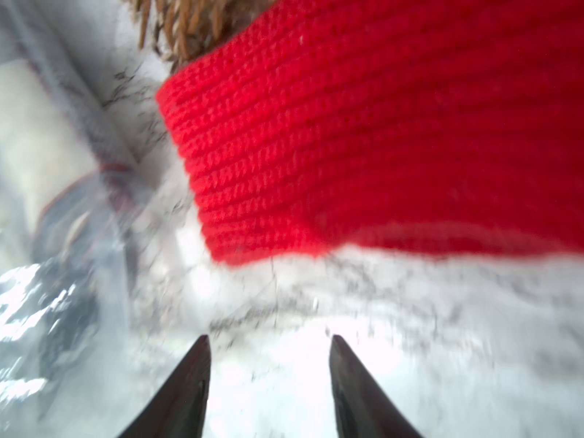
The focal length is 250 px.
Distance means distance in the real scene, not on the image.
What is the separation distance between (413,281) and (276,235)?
74mm

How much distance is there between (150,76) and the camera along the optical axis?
0.167 m

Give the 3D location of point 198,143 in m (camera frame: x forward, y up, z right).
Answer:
(0.126, 0.037, -0.050)

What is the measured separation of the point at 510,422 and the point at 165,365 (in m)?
0.246

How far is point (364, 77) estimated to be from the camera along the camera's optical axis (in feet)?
0.313

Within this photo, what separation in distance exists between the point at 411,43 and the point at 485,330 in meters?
0.123

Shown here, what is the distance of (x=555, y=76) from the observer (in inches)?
3.12

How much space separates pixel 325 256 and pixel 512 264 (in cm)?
8.3

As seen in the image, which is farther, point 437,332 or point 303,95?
point 437,332

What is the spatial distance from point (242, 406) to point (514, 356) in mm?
180

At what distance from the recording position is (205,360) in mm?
83

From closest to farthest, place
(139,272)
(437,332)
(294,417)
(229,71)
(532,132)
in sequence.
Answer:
(532,132) → (229,71) → (437,332) → (294,417) → (139,272)

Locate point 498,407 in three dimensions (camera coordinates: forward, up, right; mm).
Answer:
(130, -86, 100)

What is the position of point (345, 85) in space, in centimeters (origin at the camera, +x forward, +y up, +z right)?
(9.8, 4.9, 2.0)

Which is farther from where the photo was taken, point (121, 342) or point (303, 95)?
point (121, 342)

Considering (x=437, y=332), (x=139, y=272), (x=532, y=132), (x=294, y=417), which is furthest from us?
(x=139, y=272)

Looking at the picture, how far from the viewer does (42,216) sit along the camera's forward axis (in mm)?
136

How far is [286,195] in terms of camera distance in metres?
0.113

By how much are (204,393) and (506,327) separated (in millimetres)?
135

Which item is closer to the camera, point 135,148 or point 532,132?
point 532,132

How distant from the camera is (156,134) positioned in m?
0.175

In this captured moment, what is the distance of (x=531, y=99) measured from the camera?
0.083m

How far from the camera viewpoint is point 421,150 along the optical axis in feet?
0.309
